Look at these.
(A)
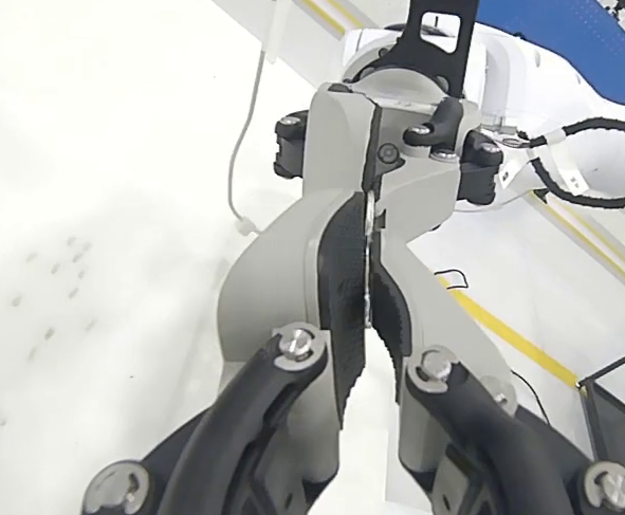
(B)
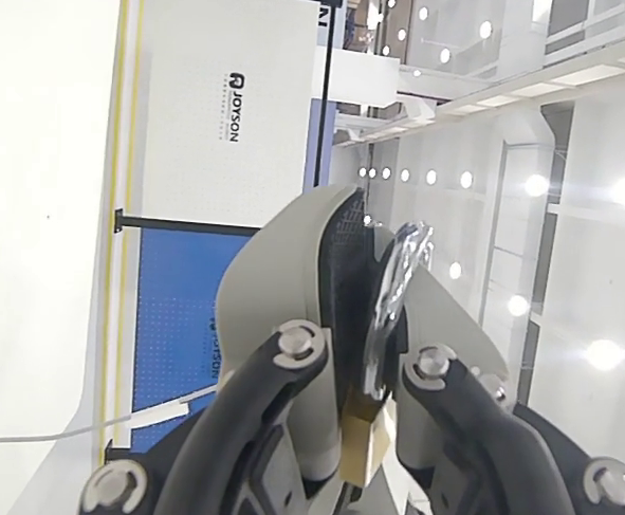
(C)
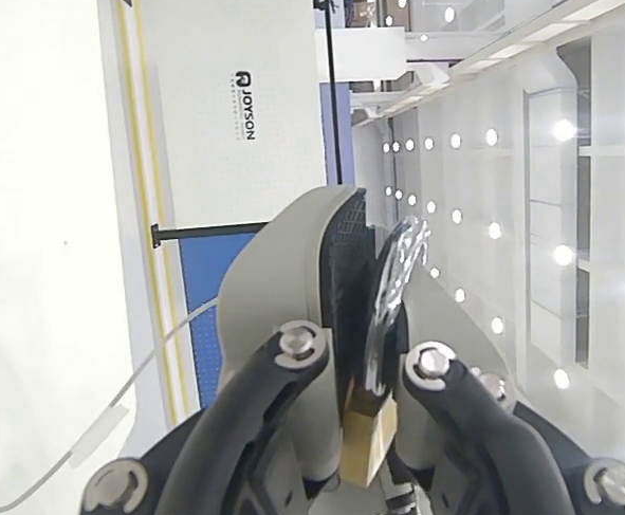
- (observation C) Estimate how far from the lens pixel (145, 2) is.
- About 300.2 centimetres.
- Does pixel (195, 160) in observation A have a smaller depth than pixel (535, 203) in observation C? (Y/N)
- Y.
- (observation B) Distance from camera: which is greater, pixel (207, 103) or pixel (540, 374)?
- Pixel (540, 374).
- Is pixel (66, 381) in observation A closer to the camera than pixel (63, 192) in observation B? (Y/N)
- Y.
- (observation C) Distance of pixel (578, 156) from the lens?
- About 585.5 centimetres.
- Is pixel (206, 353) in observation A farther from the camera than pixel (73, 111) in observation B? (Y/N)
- N.
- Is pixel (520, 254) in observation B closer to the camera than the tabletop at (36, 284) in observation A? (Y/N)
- N.
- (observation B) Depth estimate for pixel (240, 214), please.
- About 326.2 centimetres.
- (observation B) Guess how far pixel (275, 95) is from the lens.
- About 311.2 centimetres.
